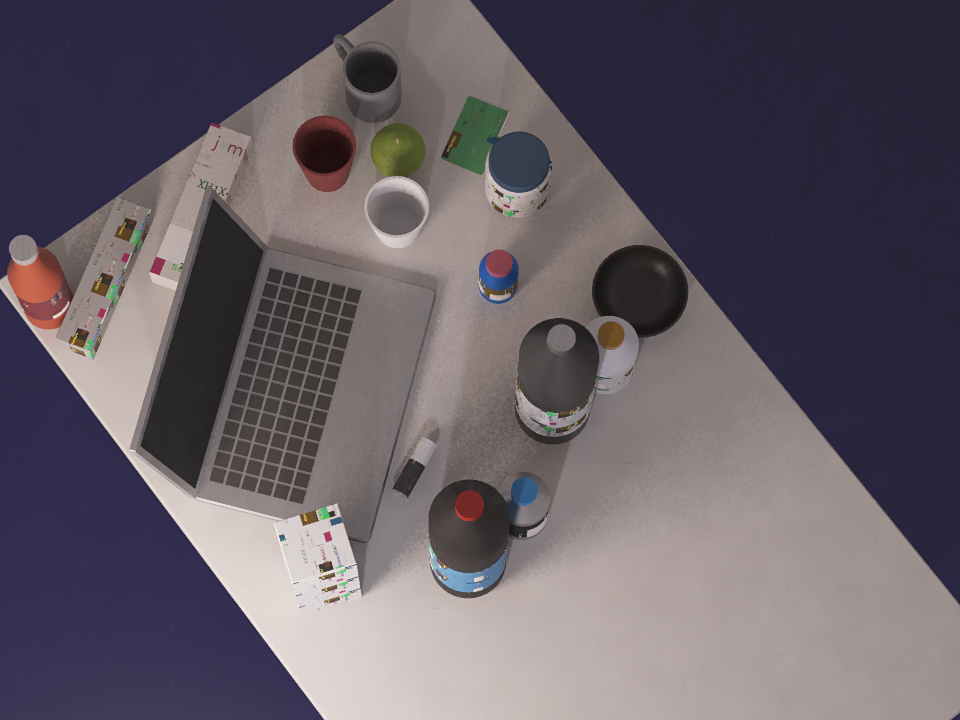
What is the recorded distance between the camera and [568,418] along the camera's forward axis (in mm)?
3454

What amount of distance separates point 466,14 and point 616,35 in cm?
99.9

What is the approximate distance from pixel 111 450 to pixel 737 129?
3.449ft

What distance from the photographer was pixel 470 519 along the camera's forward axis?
3.236m

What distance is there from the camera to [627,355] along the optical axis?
11.424 ft

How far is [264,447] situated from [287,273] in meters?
0.210

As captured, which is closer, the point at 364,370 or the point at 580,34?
the point at 364,370

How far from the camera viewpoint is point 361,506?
139.22 inches

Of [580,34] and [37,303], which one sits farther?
[580,34]

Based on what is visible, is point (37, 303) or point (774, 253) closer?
point (37, 303)

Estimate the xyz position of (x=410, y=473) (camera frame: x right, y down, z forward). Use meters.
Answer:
(-0.080, 0.130, 3.537)

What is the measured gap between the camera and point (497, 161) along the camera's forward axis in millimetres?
3546

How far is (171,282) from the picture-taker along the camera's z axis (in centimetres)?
358.1

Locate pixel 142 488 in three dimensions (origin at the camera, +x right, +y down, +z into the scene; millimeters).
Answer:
(-492, 187, 4488)

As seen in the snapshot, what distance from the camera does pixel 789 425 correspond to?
3.577m

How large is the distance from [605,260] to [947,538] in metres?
1.100

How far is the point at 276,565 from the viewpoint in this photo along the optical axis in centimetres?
353.0

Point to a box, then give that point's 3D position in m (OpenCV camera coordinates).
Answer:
[209,172], at (-0.317, -0.220, 3.607)
